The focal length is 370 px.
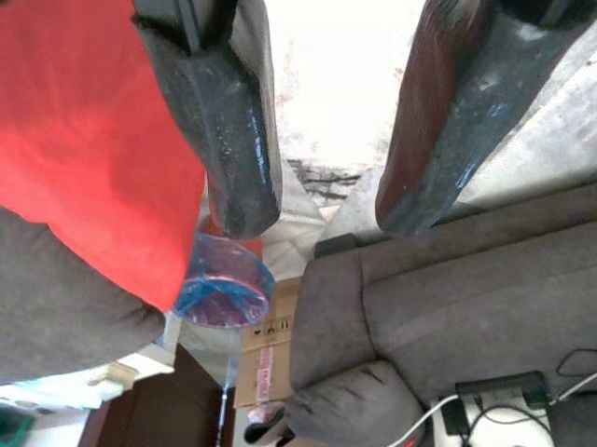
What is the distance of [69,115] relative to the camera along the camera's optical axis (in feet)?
1.20

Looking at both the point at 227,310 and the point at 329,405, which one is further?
the point at 227,310

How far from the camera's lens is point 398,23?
0.71 m

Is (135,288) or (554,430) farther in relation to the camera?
(554,430)

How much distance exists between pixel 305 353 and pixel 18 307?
64.6 centimetres

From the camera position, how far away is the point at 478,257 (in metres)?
0.88

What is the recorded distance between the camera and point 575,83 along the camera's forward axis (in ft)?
2.63

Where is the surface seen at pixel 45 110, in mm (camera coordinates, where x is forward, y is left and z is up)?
(350, 245, 114)

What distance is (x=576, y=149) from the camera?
3.044ft

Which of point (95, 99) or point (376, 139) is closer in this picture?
point (95, 99)

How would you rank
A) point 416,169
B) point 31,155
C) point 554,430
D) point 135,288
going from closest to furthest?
point 416,169
point 31,155
point 135,288
point 554,430

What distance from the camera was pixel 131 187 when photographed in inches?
16.65

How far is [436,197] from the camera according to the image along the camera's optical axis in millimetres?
75

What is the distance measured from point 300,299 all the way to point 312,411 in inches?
12.52

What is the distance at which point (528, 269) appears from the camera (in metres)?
0.81

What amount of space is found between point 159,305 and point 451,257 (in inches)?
28.32

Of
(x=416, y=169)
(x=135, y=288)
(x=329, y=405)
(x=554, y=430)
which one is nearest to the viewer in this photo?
(x=416, y=169)

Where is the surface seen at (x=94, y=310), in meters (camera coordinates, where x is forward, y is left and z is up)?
(0.467, 0.262, -0.105)

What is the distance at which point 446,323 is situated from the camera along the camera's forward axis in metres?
0.83

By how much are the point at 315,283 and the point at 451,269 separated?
372 mm

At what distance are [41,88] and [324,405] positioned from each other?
2.514 feet

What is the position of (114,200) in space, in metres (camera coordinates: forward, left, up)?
(0.403, 0.205, 0.031)

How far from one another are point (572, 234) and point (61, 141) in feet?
3.20
